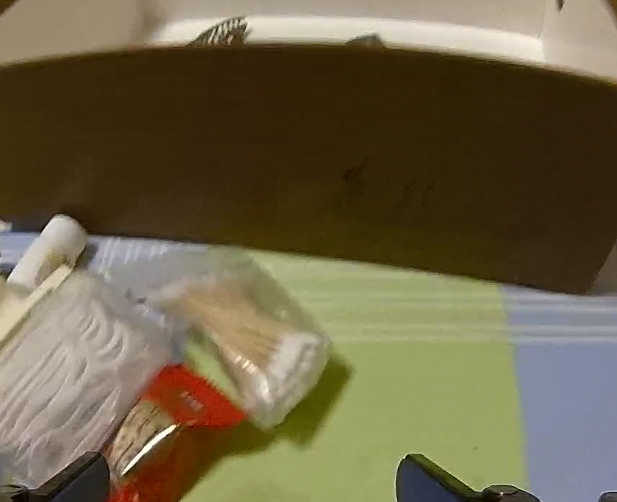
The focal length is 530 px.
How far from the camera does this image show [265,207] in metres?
0.27

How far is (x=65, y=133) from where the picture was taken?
9.75 inches

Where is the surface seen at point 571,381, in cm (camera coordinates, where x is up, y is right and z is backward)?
(-5.8, 12.9, -23.4)

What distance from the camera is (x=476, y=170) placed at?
216mm

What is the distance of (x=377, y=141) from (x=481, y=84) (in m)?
0.05

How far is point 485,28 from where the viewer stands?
1.391 feet

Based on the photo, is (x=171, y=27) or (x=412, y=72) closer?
(x=412, y=72)

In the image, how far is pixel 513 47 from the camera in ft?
1.34

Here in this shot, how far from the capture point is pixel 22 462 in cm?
19.1

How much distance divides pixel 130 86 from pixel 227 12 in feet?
0.95

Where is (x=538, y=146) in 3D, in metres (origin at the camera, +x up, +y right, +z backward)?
(0.043, 0.091, -0.197)

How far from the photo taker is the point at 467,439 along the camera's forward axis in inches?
8.70

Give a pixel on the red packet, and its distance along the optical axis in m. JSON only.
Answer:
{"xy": [175, 439], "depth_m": 0.200}

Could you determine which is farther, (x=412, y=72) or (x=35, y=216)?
(x=35, y=216)

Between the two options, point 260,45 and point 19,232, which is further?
point 19,232

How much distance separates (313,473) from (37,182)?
221 millimetres

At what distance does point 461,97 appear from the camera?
0.19 m

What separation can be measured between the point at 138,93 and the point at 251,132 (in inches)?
2.04
